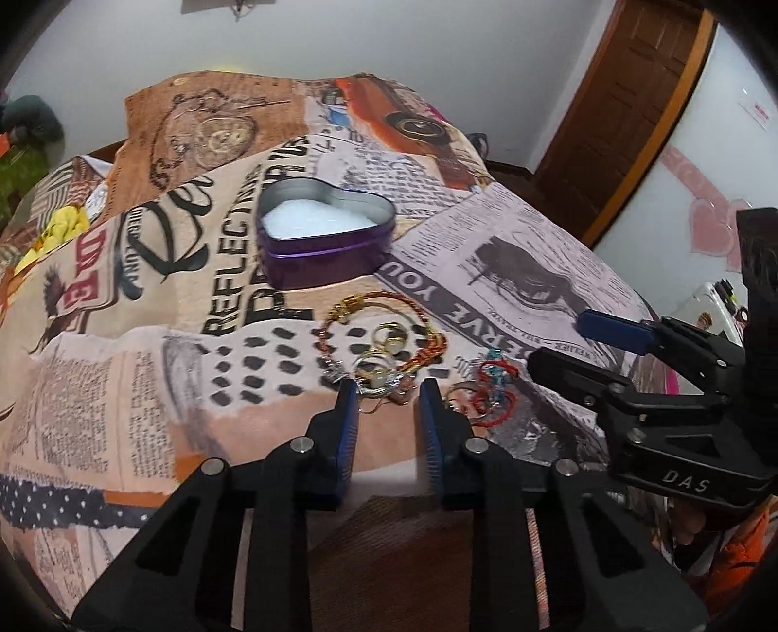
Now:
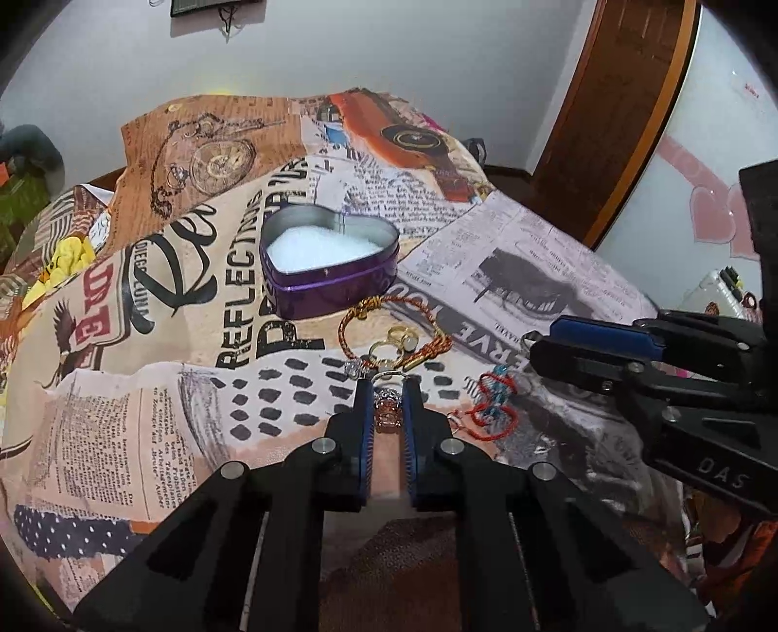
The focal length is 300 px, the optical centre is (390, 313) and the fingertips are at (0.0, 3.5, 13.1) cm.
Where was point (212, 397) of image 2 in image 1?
[195, 363]
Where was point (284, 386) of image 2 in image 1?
[269, 355]
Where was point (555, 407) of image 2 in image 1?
[546, 394]
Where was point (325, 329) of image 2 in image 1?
[315, 300]
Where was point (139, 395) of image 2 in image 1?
[122, 359]
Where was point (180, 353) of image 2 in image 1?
[166, 318]
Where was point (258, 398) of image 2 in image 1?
[242, 366]
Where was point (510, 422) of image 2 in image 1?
[508, 409]
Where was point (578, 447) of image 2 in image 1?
[569, 437]
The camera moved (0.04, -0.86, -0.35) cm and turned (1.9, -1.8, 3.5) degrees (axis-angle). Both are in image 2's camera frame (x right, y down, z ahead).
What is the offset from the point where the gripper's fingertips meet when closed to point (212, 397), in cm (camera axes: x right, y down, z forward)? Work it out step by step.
Same point in image 1: (195, 363)
Lens distortion: too large to triangulate
Estimated depth ≈ 13.0 cm
Right of the camera ≈ -9.1 cm
Down from the camera ≈ 4.3 cm
Offset = (right, down, depth) − fingertips = (-9.1, 4.3, 13.0) − (0.0, 3.5, 13.1) = (-9.1, 0.8, -0.1) cm
Would the fingertips close on that exact spot? no
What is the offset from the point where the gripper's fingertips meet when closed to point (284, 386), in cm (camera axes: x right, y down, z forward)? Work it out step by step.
Same point in image 1: (269, 355)
Lens distortion: too large to triangulate
Estimated depth ≈ 13.9 cm
Right of the camera ≈ -5.3 cm
Down from the camera ≈ 3.6 cm
Offset = (right, down, depth) − fingertips = (-5.3, 3.6, 13.9) − (0.0, 3.5, 13.1) = (-5.3, 0.1, 0.8) cm
Would the fingertips close on that exact spot? no
